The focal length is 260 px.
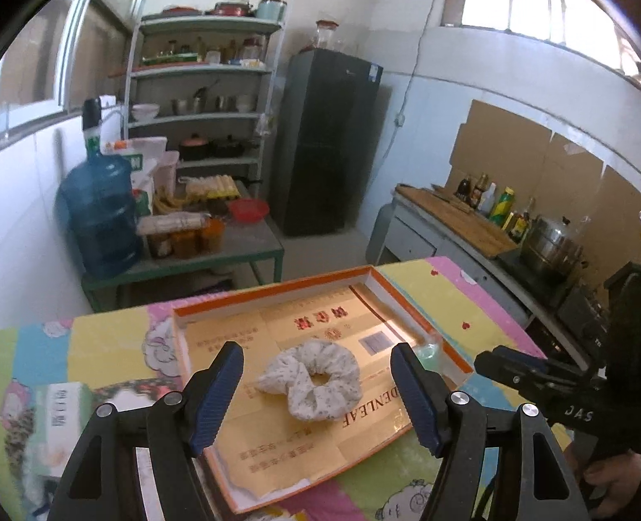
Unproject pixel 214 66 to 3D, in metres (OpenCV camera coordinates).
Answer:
(-0.674, -1.269, 1.218)

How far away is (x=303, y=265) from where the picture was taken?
1811mm

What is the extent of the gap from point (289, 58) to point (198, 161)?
1.099 m

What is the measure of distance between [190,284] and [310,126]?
128.7cm

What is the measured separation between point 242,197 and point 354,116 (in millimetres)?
1061

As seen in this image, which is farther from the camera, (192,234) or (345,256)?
(345,256)

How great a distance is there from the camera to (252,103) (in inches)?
67.40

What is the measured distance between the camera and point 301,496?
0.153 meters

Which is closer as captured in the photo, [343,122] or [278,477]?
[278,477]

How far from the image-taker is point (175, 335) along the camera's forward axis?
23.4 cm

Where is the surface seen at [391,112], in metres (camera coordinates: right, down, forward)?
(0.562, -1.182, 1.768)

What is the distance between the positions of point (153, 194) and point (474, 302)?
1.285 m

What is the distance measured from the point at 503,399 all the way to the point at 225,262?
2.918 ft

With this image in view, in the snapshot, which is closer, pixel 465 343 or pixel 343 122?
pixel 465 343

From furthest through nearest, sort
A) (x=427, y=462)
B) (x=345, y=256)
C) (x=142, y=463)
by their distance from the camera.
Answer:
(x=345, y=256) → (x=427, y=462) → (x=142, y=463)

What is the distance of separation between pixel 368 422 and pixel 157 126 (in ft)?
6.784

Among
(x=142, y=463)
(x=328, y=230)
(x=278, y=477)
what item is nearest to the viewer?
(x=142, y=463)

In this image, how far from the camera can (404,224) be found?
1.204 m

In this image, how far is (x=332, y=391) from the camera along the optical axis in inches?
8.46

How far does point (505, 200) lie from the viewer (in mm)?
1102

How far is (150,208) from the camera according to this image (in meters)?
1.001

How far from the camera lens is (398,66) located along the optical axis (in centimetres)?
157.1

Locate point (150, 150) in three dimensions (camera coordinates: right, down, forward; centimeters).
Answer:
(-74.5, -50.3, 89.3)
